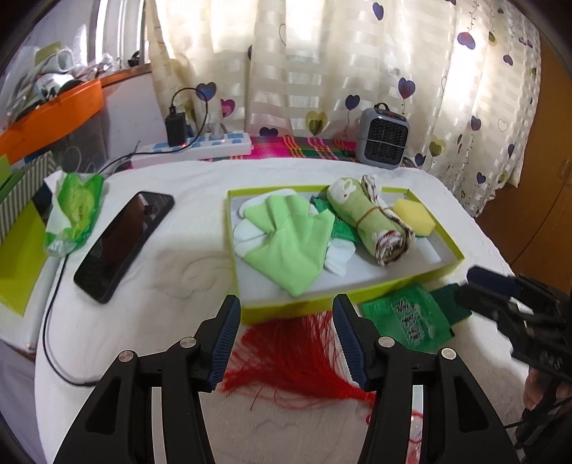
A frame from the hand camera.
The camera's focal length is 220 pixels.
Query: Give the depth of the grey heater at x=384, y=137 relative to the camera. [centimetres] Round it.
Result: 40 cm.
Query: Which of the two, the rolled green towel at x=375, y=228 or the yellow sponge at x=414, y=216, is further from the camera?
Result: The yellow sponge.
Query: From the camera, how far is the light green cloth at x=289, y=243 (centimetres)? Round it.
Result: 20 cm.
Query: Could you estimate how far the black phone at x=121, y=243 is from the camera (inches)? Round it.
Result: 8 in.
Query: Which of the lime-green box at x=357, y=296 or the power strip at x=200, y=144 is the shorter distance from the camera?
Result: The lime-green box.
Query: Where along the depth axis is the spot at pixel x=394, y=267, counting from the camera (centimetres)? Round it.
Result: 23 cm.
